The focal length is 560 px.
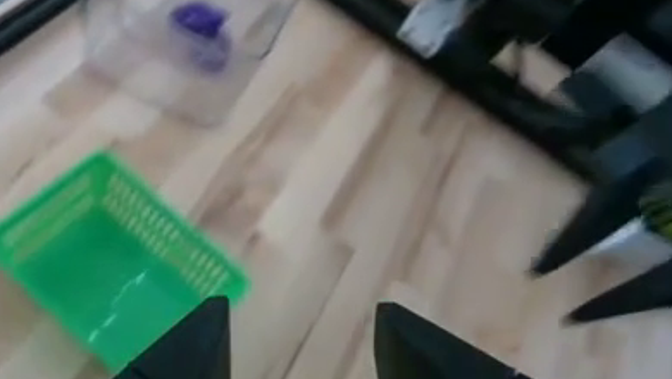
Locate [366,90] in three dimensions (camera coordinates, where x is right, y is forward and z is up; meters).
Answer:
(0.031, 0.644, 0.110)

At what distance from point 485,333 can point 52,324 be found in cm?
38.2

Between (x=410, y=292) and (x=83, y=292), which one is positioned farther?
(x=410, y=292)

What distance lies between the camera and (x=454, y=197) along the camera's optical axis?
615mm

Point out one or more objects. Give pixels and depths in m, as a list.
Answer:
- green basket (114,257): 0.415 m

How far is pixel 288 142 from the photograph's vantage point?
0.56 meters

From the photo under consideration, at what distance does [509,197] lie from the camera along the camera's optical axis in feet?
2.14

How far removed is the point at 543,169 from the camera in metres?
0.70

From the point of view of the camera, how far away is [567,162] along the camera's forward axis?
0.71 metres

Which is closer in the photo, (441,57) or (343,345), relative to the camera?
(343,345)

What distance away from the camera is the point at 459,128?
0.68 meters

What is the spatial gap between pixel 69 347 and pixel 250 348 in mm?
137

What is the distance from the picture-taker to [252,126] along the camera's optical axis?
548mm

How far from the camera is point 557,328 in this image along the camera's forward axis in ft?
1.91

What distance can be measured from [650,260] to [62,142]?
2.000 feet

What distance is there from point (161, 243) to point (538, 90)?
0.53m

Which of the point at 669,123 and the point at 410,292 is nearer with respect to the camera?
the point at 669,123

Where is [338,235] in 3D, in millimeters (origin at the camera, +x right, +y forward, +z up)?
(1, 525, -43)
